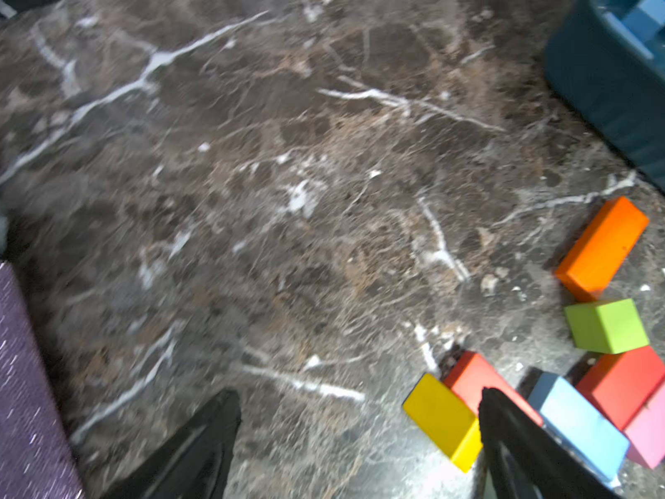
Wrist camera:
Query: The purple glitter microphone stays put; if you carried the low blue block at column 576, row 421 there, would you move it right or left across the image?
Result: left
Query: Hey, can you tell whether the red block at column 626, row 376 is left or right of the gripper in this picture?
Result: right
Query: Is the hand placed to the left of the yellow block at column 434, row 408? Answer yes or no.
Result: yes
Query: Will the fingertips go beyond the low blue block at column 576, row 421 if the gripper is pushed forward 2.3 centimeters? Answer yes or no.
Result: no
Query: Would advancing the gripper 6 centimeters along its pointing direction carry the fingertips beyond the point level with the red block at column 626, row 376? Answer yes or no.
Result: no
